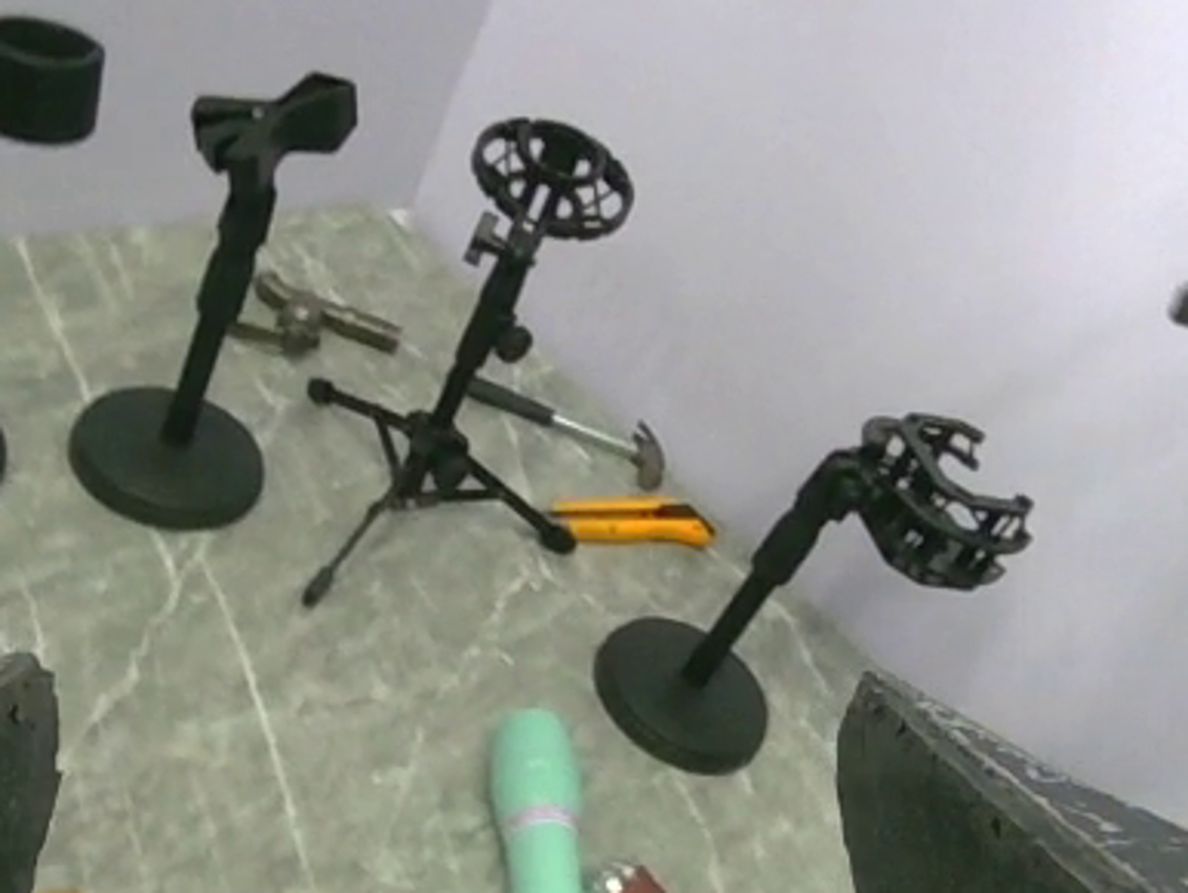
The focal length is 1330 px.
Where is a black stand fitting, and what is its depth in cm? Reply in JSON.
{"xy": [164, 451], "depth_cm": 74.4}
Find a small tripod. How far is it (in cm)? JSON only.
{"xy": [555, 183], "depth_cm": 74.5}
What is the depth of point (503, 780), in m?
0.648
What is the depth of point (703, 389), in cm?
97.8
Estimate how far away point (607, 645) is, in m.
0.776
